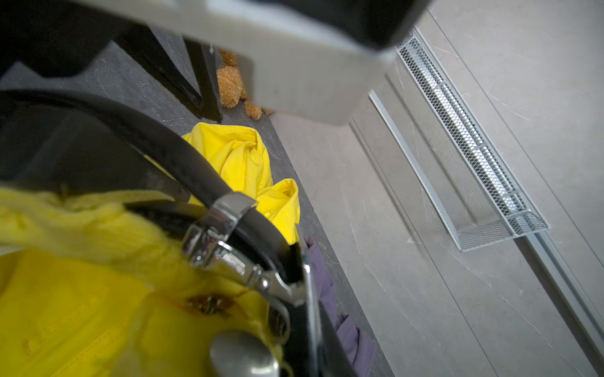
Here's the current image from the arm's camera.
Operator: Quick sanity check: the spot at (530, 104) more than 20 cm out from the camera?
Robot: yes
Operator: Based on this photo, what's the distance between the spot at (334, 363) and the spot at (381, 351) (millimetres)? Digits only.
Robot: 702
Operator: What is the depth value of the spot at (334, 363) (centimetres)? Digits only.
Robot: 6.2
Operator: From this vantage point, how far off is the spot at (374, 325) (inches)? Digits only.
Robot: 24.1
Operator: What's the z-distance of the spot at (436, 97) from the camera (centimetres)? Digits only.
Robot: 48.2
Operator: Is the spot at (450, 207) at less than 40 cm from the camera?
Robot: no
